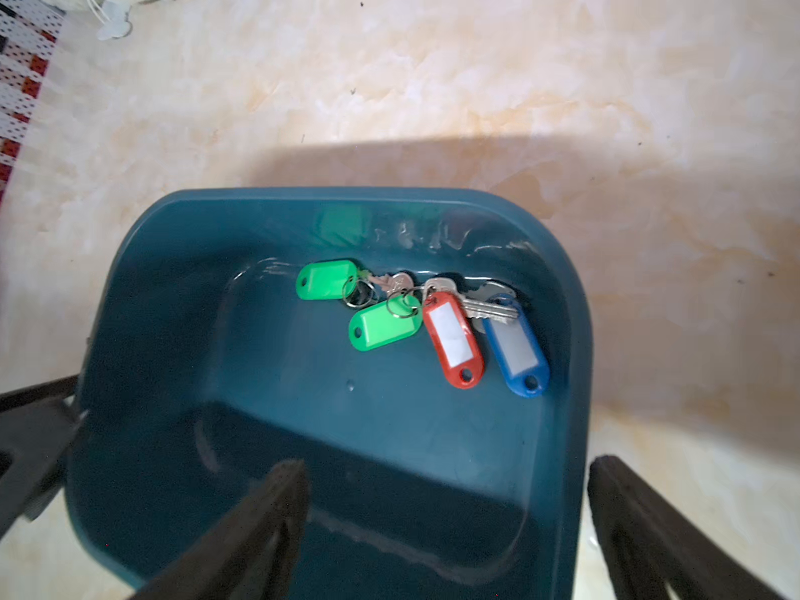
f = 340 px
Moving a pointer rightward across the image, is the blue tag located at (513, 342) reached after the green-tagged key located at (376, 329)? yes
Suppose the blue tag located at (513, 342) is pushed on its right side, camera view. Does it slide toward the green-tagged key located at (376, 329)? yes
